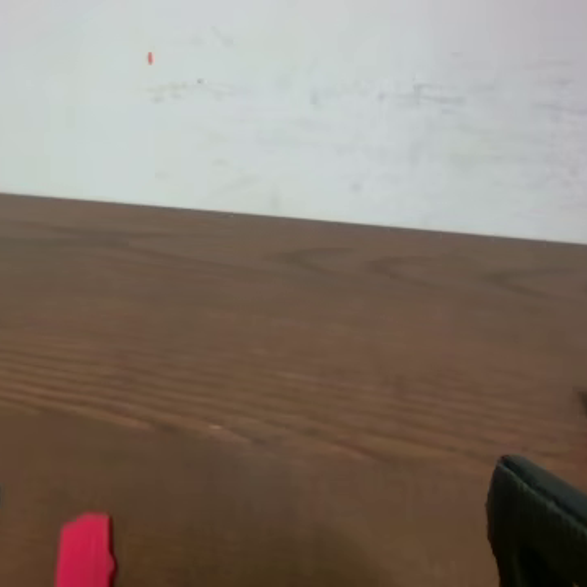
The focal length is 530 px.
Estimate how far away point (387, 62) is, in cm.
51.5
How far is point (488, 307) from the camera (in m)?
0.464
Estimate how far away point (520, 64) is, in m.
0.495
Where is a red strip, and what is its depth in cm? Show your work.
Pixel: (87, 561)
Endpoints: (59, 550), (110, 550)
Size in the image = 110 - 59 = 51 px
Physical size ≈ 2.5 cm
Depth = focal length × physical size / size in the image = 530 × 2.5 / 51 = 26.0 cm
